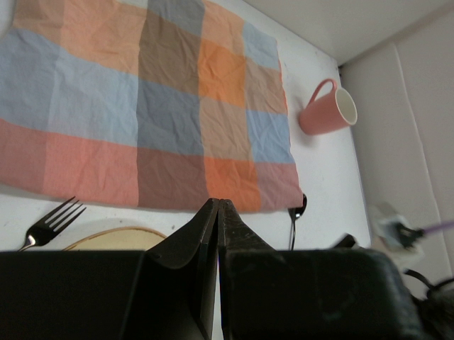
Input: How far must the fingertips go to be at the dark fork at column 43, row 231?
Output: I'd put it at 9.1 in.
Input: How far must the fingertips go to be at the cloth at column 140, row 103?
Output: I'd put it at 10.9 in.
